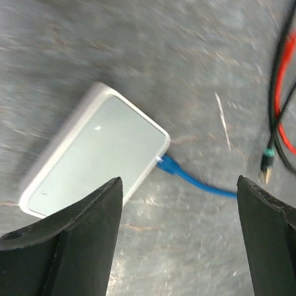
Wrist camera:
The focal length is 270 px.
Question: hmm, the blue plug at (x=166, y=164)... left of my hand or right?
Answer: left

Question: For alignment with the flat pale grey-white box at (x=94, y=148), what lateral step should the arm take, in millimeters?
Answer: left by 61 mm

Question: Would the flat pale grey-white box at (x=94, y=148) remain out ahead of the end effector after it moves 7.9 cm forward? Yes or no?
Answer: no

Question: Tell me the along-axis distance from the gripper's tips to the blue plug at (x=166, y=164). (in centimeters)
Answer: roughly 6.1 cm

